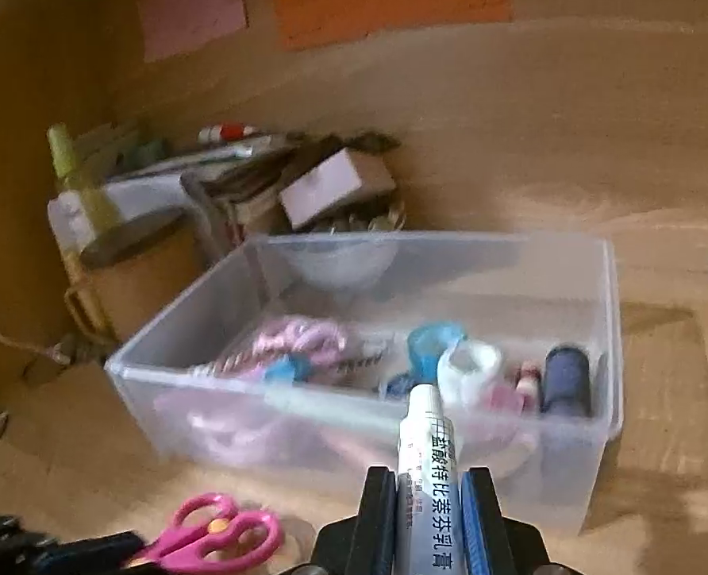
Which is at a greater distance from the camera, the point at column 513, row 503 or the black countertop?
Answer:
This image doesn't seem to have a black countertop in it.
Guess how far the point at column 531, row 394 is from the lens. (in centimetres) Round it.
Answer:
Roughly 24 cm.
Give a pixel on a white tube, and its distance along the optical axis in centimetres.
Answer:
column 430, row 536, 9 cm
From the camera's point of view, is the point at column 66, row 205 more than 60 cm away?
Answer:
no
